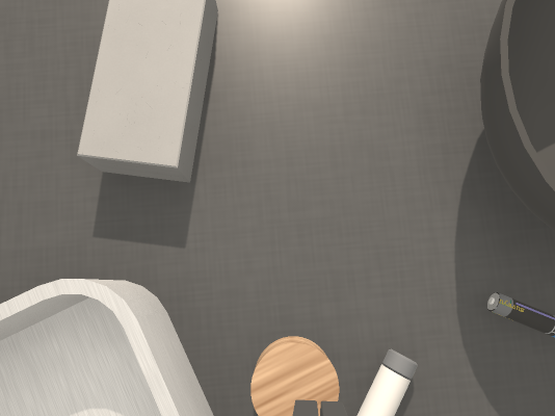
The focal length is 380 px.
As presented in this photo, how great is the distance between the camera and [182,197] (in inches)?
8.23

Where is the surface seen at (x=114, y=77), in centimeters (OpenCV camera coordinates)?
(-8.0, -6.4, 19.4)

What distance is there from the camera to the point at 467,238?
203 millimetres

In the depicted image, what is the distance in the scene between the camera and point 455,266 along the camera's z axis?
200 millimetres

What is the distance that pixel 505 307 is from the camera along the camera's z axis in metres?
0.185

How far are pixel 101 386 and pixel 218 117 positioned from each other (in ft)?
0.503

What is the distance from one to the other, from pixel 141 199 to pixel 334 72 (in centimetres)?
13.0

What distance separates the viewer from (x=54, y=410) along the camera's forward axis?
184 mm

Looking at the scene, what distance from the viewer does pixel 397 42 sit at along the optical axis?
0.227 meters

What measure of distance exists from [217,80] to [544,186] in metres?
0.170

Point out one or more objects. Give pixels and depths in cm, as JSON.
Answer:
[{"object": "battery", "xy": [533, 317], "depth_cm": 18.4}, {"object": "marker", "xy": [382, 400], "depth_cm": 17.3}, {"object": "cylinder", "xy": [291, 381], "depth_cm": 16.7}, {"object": "block", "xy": [151, 74], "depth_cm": 19.4}]

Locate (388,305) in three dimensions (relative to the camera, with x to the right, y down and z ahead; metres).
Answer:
(0.058, 0.051, 0.196)

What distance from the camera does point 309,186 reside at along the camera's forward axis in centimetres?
21.0

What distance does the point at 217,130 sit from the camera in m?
0.217
